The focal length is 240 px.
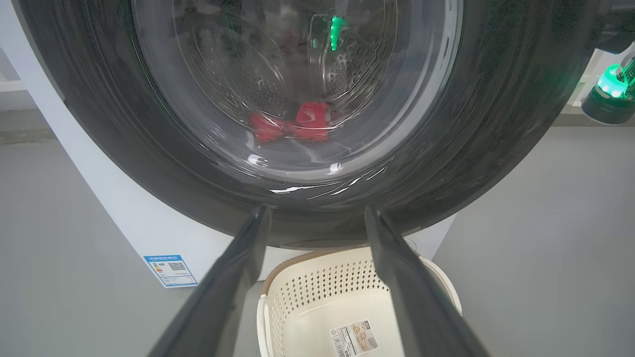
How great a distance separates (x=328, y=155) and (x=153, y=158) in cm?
22.3

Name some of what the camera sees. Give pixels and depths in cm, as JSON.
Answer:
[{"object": "red clothes", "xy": [291, 126], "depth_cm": 36.9}]

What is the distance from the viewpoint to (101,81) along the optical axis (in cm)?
22.7

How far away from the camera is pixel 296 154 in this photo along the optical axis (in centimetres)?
36.3

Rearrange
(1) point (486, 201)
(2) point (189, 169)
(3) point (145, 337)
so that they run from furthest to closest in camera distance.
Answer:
(1) point (486, 201)
(3) point (145, 337)
(2) point (189, 169)

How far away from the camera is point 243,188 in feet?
1.08

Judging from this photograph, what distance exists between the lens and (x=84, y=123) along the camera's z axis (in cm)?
22.9

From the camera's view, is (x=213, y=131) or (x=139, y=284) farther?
(x=139, y=284)

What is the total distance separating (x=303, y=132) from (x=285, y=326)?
35.8cm

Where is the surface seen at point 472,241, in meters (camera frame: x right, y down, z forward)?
(0.402, 0.170, 0.623)

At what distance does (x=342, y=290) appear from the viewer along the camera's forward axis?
1.652ft

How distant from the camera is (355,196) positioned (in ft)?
1.08

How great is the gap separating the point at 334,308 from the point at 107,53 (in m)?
0.53

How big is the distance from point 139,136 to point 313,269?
343 mm

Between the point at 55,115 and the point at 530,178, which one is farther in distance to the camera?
the point at 530,178

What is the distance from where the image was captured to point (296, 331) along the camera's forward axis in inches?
17.98

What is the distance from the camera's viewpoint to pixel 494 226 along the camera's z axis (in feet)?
2.17

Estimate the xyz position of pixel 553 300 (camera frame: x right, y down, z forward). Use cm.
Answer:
(51.0, 26.8, 49.9)
